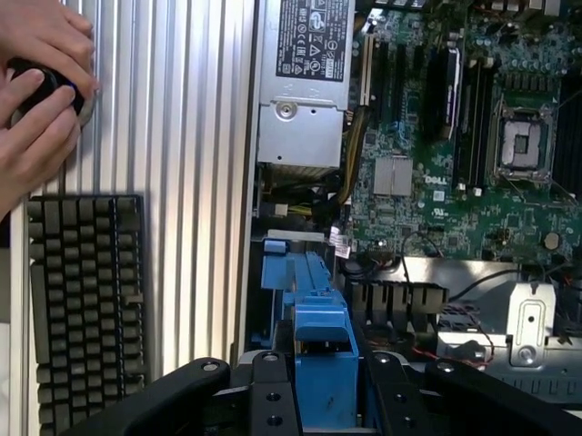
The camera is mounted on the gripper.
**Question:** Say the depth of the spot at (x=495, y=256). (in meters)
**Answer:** 0.427

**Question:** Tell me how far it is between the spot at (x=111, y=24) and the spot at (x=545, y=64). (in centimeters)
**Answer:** 51.8

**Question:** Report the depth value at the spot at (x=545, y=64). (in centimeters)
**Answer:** 42.1

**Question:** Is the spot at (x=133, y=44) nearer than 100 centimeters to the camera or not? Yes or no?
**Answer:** yes

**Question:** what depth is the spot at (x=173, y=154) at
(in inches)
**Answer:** 17.1

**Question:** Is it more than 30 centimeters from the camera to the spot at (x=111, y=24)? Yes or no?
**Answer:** yes

